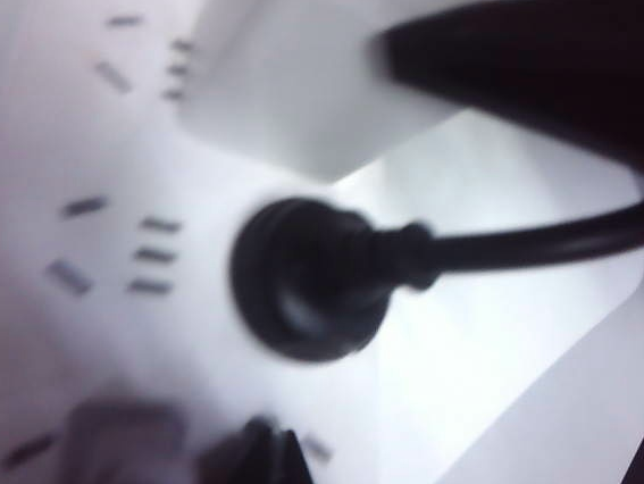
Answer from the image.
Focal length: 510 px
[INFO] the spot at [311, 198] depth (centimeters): 11.5
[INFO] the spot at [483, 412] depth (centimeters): 17.7
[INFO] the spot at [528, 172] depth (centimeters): 22.3
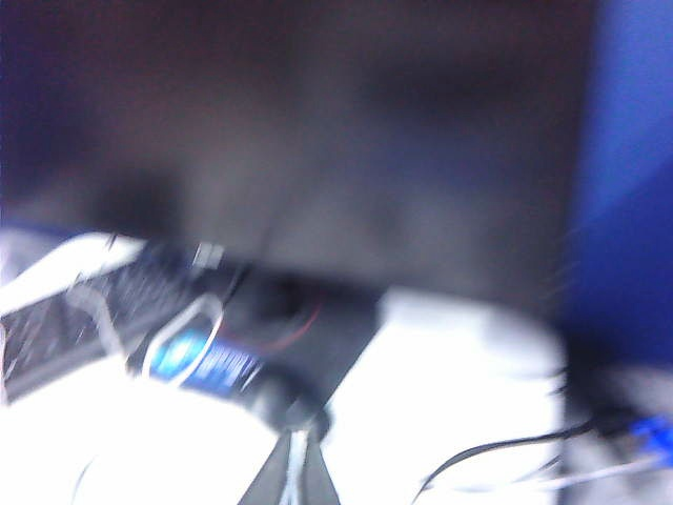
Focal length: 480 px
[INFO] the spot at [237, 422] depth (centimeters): 47.9
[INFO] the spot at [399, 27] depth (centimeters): 26.5
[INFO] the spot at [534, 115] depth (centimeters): 26.9
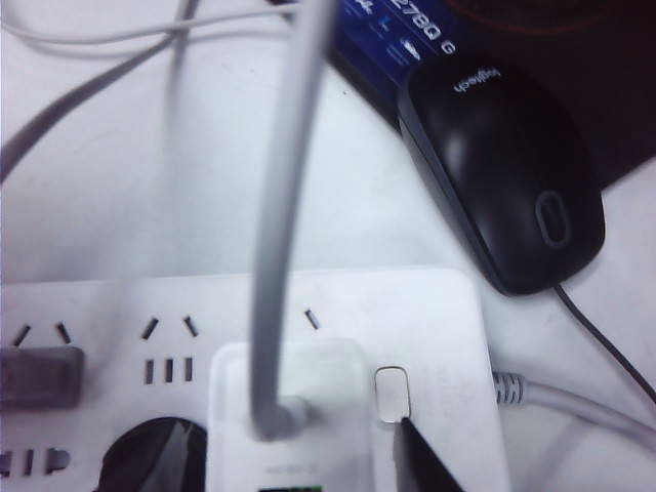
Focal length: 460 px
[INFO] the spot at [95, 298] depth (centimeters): 16.4
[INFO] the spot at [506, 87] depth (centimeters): 18.4
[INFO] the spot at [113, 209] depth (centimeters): 20.5
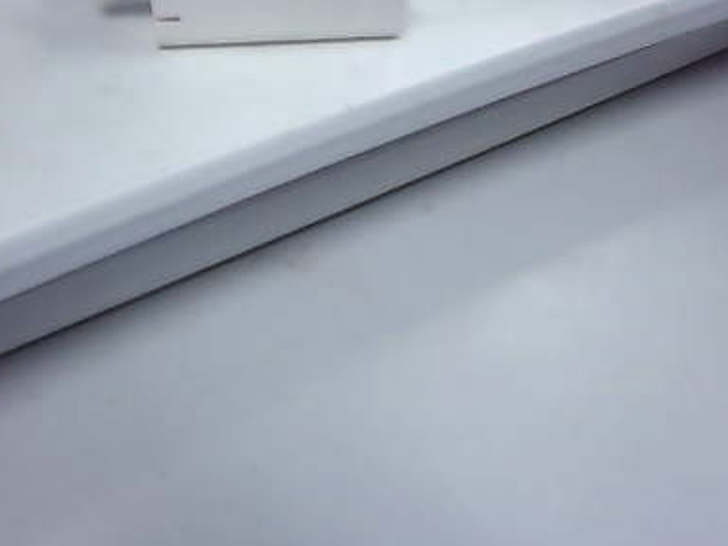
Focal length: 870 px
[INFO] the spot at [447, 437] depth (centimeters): 20.8
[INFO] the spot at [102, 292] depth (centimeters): 21.0
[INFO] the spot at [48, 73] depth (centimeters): 21.9
